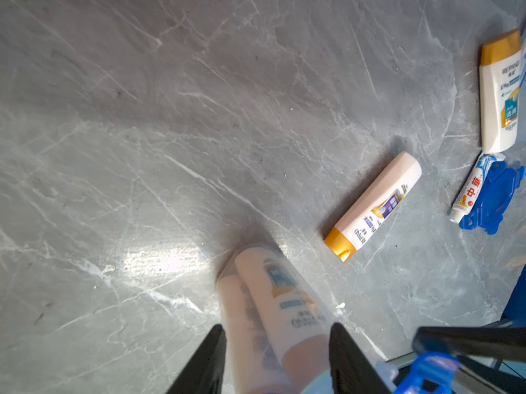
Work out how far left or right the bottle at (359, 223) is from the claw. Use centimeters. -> Right by 7.9cm.
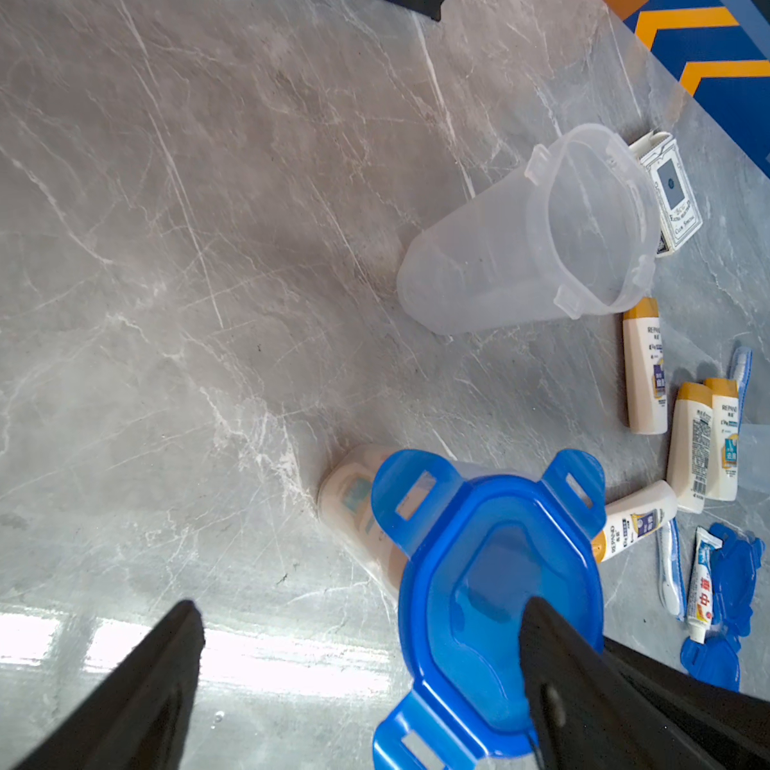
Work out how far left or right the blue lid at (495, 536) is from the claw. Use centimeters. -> Right by 4.8cm.
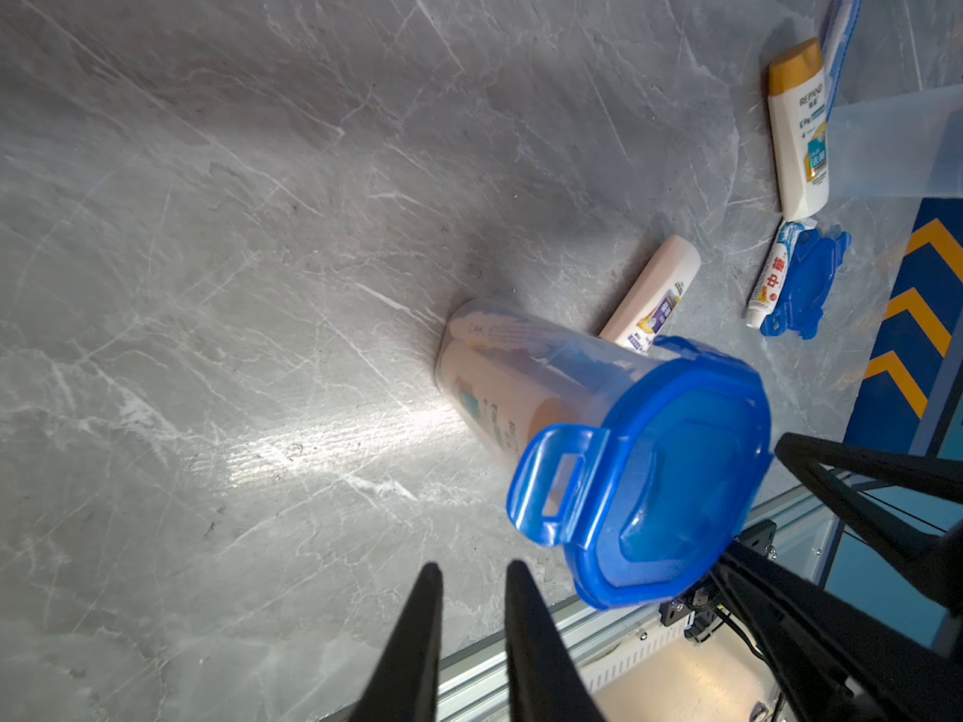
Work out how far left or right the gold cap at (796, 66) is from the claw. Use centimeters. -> Right by 23.0cm.
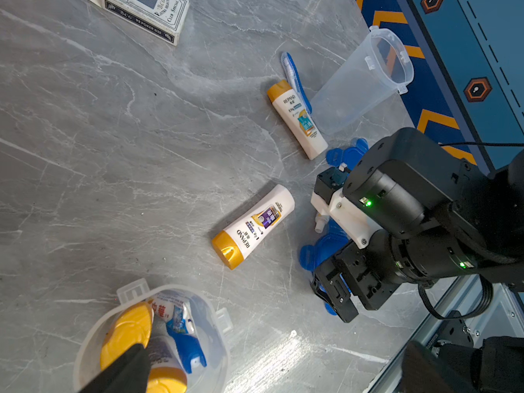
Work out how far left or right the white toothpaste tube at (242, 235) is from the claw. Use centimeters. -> Left by 4.1cm.
